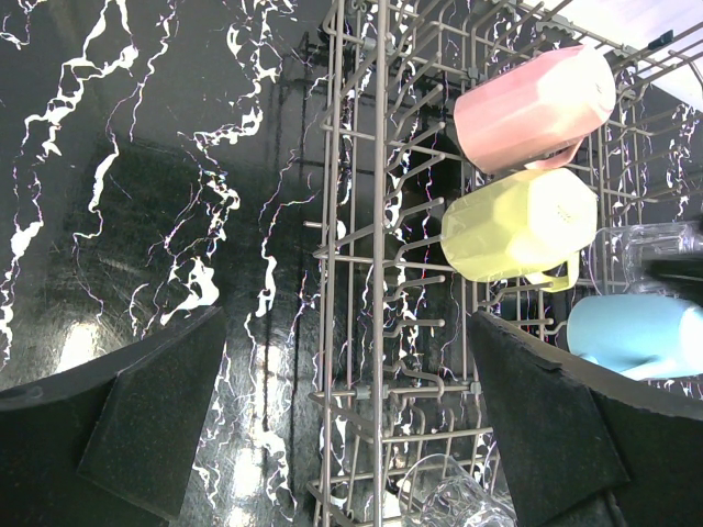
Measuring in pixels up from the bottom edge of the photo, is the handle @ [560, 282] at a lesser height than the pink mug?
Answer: Yes
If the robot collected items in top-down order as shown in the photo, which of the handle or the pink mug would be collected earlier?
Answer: The pink mug
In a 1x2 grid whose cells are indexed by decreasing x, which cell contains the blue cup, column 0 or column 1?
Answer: Column 0
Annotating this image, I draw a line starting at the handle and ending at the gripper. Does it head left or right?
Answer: Left
